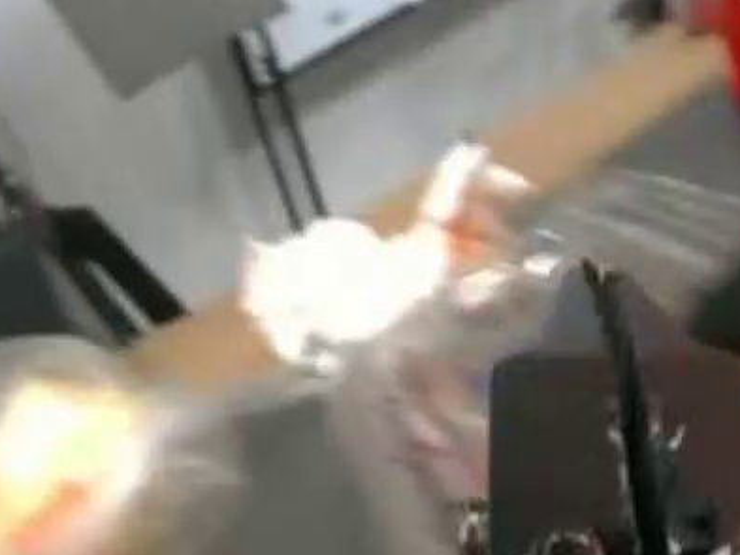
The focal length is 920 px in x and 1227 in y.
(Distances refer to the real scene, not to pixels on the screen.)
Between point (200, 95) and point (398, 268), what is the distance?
259.8 cm

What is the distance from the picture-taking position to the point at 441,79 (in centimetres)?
324.0

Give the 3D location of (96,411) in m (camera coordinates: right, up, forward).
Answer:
(-0.089, -0.034, 0.324)

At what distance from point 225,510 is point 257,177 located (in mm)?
2702

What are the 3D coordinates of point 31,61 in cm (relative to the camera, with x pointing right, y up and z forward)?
(-91.3, 44.4, 272.9)

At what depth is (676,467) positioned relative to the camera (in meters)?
0.102

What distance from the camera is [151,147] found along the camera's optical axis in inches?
113.13

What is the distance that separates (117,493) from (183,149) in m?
2.668

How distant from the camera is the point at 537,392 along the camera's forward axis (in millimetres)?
119

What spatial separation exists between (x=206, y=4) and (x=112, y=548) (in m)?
1.562

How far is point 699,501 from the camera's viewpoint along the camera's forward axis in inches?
3.81

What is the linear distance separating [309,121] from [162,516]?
2803 millimetres

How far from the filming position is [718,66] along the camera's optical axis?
570mm

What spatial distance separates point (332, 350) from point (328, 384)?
0.011 meters

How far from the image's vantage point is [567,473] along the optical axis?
105 mm

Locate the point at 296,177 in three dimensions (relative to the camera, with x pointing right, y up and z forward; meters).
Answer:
(-0.193, 0.211, 2.685)

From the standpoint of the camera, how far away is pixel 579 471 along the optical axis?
105 millimetres

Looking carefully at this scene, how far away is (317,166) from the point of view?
3084mm
